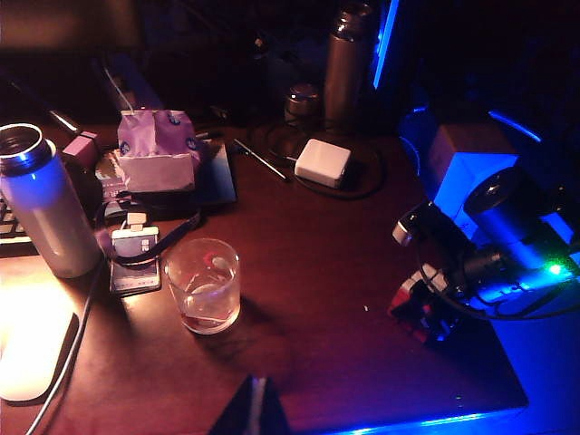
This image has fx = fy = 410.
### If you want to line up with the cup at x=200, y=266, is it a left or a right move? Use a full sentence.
From the hand's current position, the cup at x=200, y=266 is to the left.

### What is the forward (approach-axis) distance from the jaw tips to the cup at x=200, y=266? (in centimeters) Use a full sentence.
Along the gripper's pointing direction, the cup at x=200, y=266 lies ahead of the fingertips by 34.8 cm.

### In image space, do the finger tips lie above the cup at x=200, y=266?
No.

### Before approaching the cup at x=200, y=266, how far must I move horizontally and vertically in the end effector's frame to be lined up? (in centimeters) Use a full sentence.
It's 11.4 cm to the left and 21.8 cm down in the gripper's frame.

